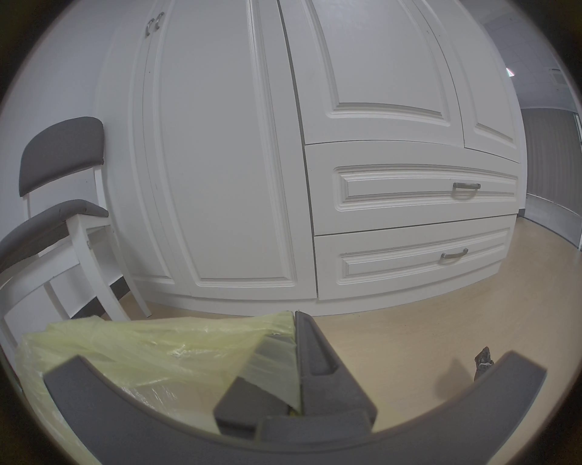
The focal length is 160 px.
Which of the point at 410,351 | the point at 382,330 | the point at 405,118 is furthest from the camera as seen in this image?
the point at 382,330

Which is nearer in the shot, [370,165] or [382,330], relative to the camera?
[370,165]

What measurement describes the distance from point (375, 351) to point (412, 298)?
20.6 cm

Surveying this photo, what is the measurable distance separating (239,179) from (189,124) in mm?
179

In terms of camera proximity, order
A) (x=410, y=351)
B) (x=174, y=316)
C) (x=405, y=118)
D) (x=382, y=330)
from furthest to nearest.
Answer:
1. (x=174, y=316)
2. (x=382, y=330)
3. (x=410, y=351)
4. (x=405, y=118)

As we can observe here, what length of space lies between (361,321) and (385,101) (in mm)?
533

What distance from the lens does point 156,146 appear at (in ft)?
0.93

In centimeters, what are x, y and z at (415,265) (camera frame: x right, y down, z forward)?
(32.2, 8.3, 33.4)

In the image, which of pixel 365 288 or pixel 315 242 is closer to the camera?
pixel 315 242

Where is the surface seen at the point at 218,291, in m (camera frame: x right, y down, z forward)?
(-0.210, 0.168, 0.417)

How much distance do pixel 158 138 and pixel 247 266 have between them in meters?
0.40

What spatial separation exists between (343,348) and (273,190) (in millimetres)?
401

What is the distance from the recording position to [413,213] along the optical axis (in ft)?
0.95

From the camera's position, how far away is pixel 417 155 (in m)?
0.25

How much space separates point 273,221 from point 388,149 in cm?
27.6

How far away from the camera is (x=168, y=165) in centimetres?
30.0

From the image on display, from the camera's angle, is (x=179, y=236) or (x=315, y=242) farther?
(x=179, y=236)

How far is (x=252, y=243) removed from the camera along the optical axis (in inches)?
13.86

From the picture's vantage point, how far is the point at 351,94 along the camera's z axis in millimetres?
225

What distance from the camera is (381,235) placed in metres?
0.32

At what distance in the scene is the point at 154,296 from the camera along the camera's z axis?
0.49m

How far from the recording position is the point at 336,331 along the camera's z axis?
0.37 metres

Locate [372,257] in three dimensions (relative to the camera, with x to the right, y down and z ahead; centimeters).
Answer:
(19.1, 5.6, 33.7)
